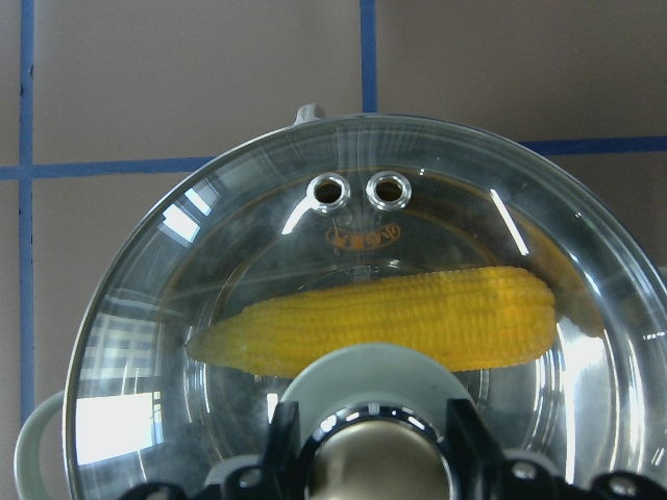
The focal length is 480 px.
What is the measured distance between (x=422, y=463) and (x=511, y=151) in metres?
0.123

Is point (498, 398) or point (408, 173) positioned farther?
point (498, 398)

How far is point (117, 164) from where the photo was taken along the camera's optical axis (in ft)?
1.088

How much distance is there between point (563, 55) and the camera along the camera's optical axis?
0.318 metres

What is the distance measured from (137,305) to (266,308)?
0.059m

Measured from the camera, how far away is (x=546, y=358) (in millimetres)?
231

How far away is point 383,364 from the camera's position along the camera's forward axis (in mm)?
150

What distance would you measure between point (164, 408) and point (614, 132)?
0.314m

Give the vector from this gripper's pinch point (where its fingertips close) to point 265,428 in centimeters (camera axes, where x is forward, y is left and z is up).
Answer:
(10.2, 5.1, -3.9)

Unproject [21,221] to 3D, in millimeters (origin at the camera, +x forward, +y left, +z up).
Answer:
(335, 223, 18)

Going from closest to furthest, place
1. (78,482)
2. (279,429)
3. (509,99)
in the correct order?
(279,429)
(78,482)
(509,99)

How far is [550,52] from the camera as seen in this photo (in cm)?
31.9

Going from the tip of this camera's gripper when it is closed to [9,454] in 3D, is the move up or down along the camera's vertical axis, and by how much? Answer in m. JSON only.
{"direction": "down", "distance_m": 0.084}

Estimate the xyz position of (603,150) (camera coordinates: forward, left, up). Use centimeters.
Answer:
(31.5, -17.3, 6.3)

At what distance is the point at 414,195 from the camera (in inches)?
8.50

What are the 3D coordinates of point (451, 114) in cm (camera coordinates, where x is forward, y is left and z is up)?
(32.1, -7.5, 8.8)

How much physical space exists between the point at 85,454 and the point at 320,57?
10.48 inches

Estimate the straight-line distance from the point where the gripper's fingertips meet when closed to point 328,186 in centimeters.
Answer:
10.4

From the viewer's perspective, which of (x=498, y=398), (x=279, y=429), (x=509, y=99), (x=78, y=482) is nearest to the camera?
(x=279, y=429)

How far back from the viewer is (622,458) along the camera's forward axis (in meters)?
0.196

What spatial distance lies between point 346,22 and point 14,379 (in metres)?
0.336

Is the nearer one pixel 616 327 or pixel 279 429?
pixel 279 429

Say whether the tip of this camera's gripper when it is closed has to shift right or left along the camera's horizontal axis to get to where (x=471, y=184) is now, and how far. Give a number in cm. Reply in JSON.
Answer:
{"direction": "right", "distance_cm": 4.5}

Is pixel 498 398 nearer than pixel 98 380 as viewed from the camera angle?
No

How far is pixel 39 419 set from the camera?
0.207m

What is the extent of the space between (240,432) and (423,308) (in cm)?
12.1

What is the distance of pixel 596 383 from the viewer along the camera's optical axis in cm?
20.8
